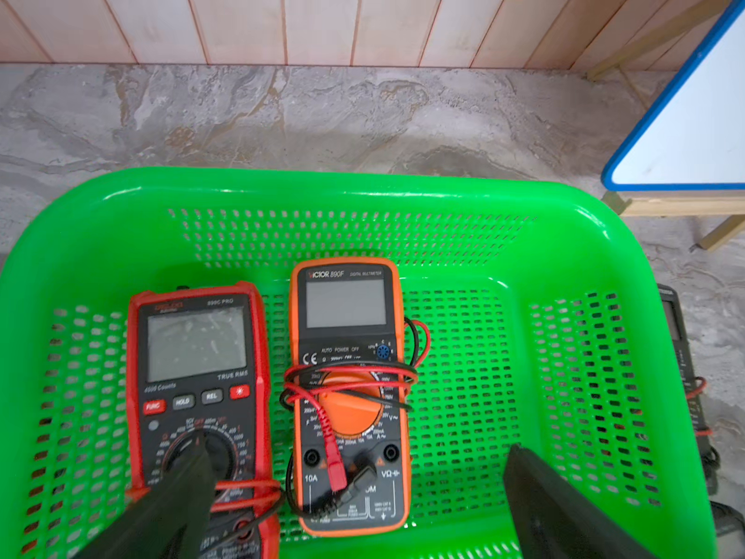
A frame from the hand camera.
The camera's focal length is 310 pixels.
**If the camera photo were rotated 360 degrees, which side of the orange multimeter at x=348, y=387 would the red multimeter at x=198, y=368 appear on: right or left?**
left

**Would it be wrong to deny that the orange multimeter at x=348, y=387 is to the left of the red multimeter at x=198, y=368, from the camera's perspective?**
no

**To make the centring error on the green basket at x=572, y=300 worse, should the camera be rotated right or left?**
left

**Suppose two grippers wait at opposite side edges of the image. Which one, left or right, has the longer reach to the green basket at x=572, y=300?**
left

